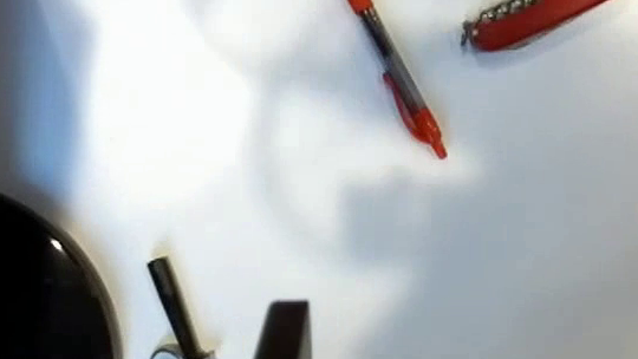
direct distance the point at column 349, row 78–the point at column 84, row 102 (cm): 14
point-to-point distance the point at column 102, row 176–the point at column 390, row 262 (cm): 17
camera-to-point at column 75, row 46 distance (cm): 48
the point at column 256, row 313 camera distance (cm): 49
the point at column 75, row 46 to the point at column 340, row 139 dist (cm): 15
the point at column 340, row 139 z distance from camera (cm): 48
